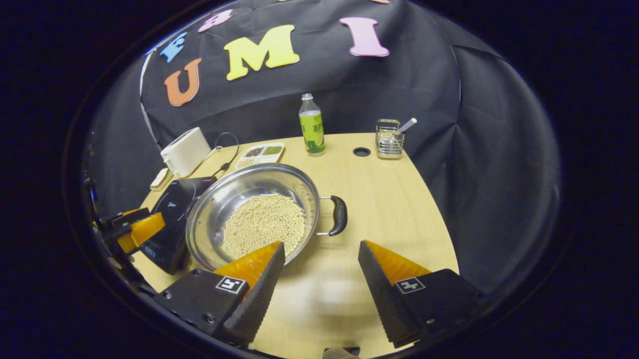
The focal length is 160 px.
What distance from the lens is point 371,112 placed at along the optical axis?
2.035 feet

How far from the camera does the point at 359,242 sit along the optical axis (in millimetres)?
261

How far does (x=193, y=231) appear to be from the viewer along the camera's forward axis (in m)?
0.224

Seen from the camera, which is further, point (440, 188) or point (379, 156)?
point (440, 188)

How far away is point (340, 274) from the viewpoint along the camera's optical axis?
218 mm

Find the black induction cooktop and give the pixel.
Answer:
(171,214)

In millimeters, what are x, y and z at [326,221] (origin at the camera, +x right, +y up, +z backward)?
(10, -85, -308)

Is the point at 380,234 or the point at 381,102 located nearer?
the point at 380,234

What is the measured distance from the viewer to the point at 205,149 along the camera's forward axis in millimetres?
602

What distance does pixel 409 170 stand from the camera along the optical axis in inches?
15.40

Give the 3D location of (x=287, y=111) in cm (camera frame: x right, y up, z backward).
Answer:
(-15.1, 37.0, -64.5)

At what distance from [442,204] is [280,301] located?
981 millimetres

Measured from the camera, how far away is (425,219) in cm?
26.9

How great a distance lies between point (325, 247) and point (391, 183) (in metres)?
0.231

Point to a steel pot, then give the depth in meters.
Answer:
(219,199), 0.318 meters

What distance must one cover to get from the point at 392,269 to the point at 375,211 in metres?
0.230

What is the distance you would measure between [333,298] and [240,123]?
0.844 m

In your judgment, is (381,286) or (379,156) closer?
(381,286)

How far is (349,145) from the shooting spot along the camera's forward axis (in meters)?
0.527
